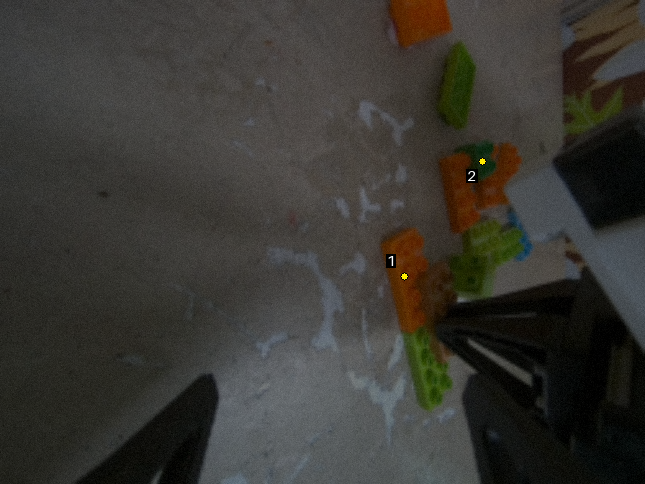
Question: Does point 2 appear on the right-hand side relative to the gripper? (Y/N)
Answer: Y.

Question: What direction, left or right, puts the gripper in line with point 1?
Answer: Right.

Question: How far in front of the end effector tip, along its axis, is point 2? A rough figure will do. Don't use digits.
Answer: Nineteen centimetres.

